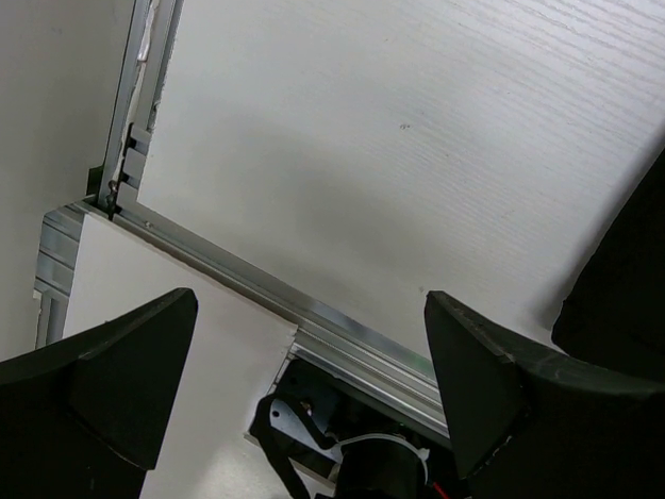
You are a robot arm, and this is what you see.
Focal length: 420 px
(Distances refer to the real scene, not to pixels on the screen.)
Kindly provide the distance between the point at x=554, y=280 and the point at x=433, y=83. around 13.7 cm
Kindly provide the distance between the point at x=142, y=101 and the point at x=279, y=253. around 15.4 cm
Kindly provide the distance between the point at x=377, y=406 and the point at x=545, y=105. around 23.1 cm
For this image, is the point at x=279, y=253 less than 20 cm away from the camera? no
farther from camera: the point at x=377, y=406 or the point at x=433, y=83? the point at x=377, y=406
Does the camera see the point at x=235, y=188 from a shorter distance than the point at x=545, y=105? no
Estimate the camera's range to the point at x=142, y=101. around 30.6 cm
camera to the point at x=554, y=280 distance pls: around 25.3 cm
